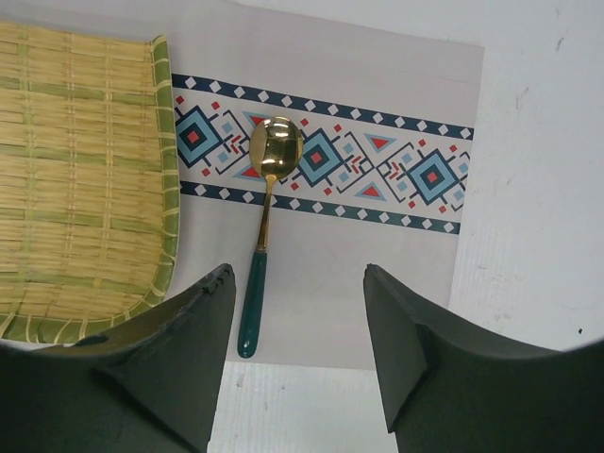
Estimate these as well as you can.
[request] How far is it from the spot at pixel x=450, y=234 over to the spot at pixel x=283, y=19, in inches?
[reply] It comes to 8.6in.
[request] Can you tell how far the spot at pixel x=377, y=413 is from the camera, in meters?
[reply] Maybe 0.313m.
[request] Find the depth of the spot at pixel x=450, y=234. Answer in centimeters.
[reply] I'd estimate 30.6cm.
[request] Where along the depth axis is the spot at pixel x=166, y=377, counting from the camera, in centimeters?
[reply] Maybe 7.4cm.
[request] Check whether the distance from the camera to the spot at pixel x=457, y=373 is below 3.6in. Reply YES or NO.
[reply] YES.
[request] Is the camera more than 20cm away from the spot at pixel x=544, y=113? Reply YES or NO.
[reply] YES.
